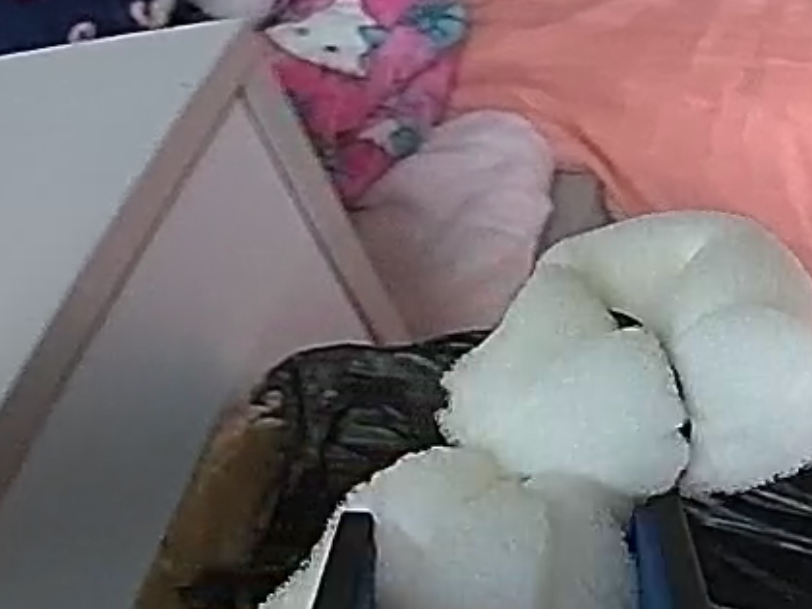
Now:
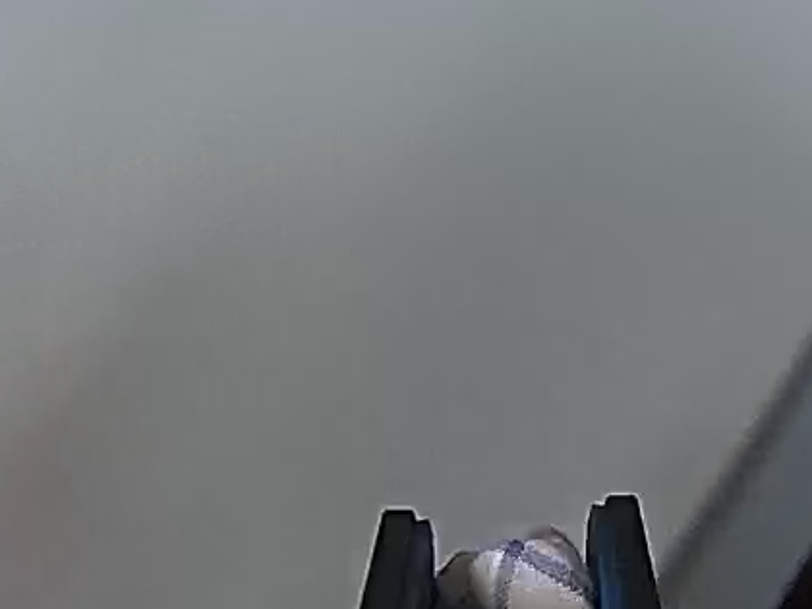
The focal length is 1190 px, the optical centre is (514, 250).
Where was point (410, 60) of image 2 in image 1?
out of view
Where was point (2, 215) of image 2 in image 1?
out of view
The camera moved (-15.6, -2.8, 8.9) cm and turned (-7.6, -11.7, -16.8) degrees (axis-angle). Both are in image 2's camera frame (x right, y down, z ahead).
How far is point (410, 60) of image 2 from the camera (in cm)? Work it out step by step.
Same point in image 1: out of view, so can't triangulate
Depth by eye ≈ 31.8 cm
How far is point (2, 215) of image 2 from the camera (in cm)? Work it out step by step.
Same point in image 1: out of view, so can't triangulate
Depth by eye ≈ 31.5 cm
